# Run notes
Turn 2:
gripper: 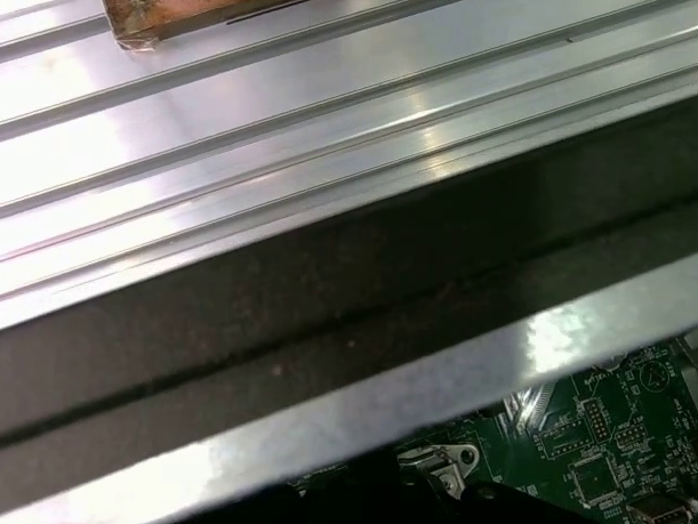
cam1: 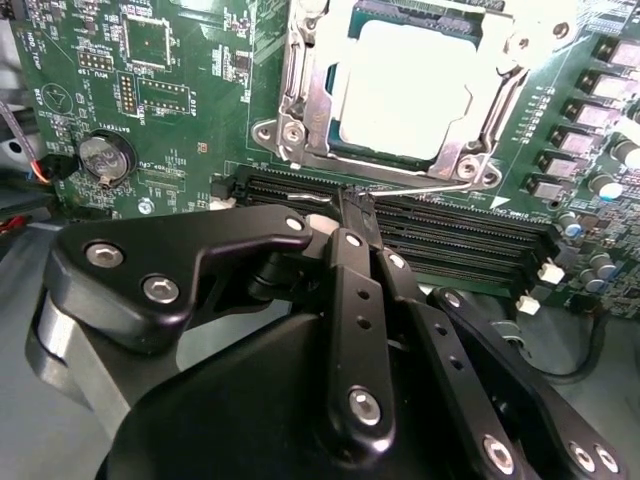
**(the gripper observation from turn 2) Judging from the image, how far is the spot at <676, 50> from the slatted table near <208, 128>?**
24.2cm

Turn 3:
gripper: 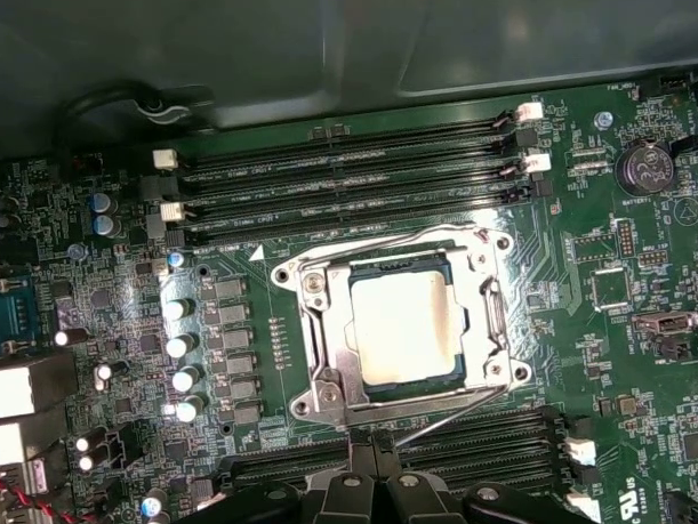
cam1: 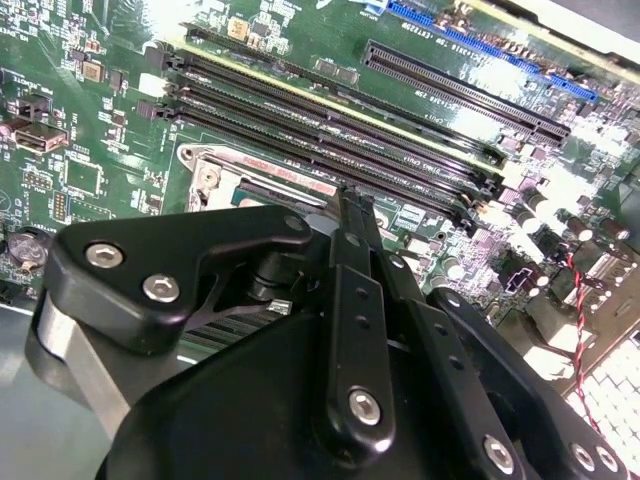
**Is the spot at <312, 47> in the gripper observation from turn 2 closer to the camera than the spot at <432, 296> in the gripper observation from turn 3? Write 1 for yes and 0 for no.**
0

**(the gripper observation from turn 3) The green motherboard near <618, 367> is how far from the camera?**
19.5cm

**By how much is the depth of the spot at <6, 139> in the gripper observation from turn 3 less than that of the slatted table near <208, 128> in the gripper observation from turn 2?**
5.3cm

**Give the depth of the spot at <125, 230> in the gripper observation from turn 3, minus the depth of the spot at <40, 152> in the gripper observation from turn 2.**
-2.8cm

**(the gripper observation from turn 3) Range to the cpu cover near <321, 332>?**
18.3cm

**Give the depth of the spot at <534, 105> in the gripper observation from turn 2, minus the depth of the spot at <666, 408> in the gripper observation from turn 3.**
3.1cm

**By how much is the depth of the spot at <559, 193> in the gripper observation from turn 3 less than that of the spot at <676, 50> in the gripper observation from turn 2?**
3.9cm

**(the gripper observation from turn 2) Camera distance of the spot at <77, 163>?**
21.4cm

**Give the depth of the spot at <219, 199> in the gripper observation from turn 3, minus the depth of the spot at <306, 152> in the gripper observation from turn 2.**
-3.4cm

